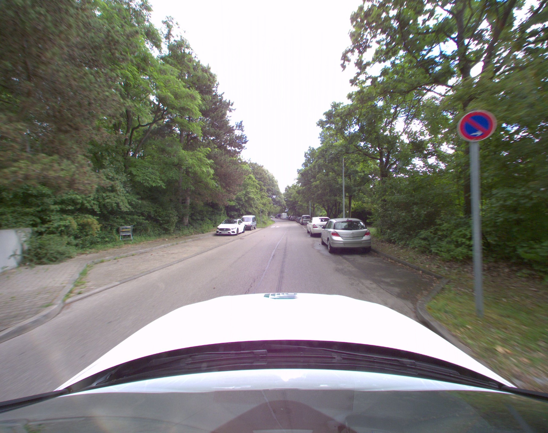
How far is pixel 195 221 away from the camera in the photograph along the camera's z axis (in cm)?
2042

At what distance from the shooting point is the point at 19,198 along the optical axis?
7.42 meters

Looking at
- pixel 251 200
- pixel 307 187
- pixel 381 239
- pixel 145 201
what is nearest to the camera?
pixel 381 239

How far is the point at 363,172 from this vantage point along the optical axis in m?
18.1

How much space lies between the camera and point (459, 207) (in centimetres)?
652

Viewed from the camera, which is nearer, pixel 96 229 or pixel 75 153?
pixel 75 153

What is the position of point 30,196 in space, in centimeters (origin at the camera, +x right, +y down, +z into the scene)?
(-939, -68, 778)

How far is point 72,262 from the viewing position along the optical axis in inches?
255

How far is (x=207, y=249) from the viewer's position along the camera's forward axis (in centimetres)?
984

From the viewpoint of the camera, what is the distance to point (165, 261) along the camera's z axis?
23.6ft

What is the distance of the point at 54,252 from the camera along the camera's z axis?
6.77 meters

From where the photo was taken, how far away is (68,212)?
8764 millimetres

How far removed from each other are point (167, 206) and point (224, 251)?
812cm

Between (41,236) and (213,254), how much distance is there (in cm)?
589

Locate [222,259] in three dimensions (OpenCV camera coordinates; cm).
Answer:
(-204, 161, 751)

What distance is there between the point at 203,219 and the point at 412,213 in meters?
22.2

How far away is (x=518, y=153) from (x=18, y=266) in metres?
12.3

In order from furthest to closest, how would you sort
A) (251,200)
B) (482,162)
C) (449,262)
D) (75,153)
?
(251,200) > (75,153) > (449,262) > (482,162)

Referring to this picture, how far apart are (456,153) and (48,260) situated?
13765 millimetres

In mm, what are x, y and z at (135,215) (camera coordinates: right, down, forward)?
(-8502, 20, 12273)

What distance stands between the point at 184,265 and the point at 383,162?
11831 millimetres

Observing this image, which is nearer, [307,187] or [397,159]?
[397,159]

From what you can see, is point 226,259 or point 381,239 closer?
point 226,259
